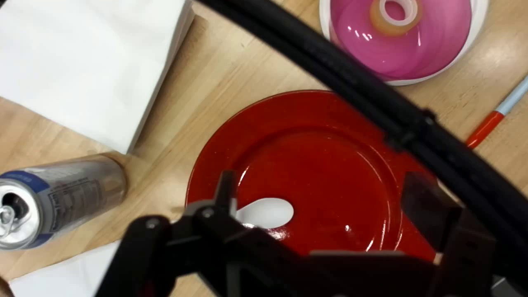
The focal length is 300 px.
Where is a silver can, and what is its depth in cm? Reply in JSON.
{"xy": [82, 194], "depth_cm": 26.9}
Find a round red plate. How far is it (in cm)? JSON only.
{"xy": [313, 161], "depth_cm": 32.4}
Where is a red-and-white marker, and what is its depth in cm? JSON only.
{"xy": [489, 126], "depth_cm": 31.2}
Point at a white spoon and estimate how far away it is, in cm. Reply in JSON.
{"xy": [270, 212], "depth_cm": 32.6}
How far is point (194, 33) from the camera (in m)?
0.334
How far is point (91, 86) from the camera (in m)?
0.308
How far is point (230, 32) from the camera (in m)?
0.332
